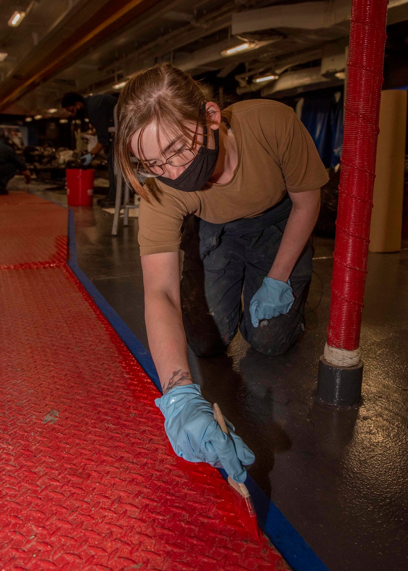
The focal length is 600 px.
the paint brush located at (240, 487) width	2.0 cm
the blue nitrile glove located at (202, 432) distance to camera	92.7 cm
the blue nitrile glove located at (202, 432) - width	9.1 cm
